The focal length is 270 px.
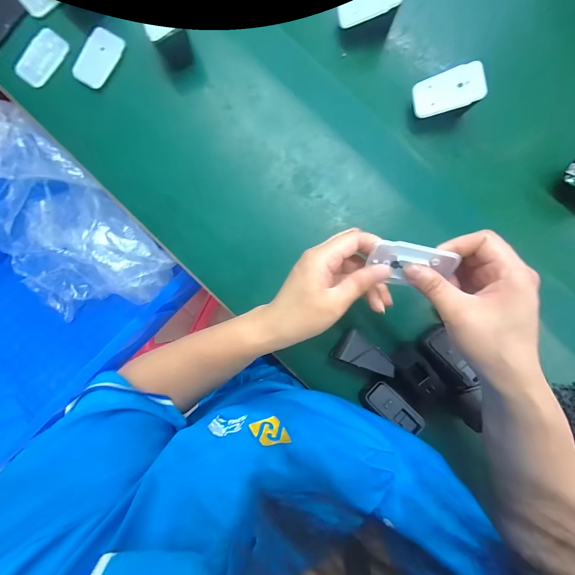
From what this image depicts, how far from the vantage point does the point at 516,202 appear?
1.117 ft

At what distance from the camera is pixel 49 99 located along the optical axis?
13.34 inches

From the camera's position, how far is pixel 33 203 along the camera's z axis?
443 mm

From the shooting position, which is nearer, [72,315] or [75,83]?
[75,83]

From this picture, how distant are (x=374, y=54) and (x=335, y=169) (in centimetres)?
16.9

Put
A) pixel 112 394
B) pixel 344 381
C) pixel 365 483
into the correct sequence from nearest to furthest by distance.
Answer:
pixel 365 483 → pixel 112 394 → pixel 344 381

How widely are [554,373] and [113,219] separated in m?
0.57

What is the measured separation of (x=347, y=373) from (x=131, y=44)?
49.2 centimetres

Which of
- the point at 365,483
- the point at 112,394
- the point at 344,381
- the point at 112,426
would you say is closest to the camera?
the point at 365,483

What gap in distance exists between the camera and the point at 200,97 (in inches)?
13.37

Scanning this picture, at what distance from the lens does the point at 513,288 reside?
18.2 centimetres

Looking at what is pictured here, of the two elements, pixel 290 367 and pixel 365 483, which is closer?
pixel 365 483

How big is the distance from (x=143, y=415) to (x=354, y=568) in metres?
0.19

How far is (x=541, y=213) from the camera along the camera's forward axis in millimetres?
334

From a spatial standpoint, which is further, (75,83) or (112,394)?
(75,83)

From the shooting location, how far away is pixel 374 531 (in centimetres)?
15.8

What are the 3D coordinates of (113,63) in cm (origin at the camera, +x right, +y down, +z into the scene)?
(-21.9, -28.2, 33.5)

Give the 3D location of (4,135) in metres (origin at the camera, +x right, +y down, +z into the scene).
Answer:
(-0.370, -0.198, 0.347)

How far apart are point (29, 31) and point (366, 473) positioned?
0.62 metres

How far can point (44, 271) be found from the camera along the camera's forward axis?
511mm

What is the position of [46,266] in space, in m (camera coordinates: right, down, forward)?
(-0.466, -0.041, 0.513)

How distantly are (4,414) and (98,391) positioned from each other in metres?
0.56

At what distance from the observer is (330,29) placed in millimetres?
329
